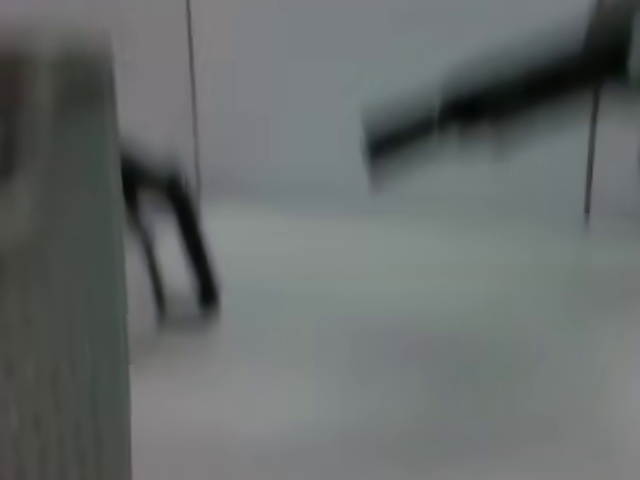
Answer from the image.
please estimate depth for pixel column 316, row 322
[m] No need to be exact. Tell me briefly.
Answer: Maybe 0.71 m.
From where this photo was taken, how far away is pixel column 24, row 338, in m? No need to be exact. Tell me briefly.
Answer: About 0.29 m from the camera.
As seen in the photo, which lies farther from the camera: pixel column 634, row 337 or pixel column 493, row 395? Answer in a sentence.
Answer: Pixel column 634, row 337 is further.
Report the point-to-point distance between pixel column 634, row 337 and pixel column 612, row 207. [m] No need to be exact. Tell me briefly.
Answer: Roughly 0.20 m.
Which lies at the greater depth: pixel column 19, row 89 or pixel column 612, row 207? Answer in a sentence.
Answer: Pixel column 612, row 207 is the farther one.
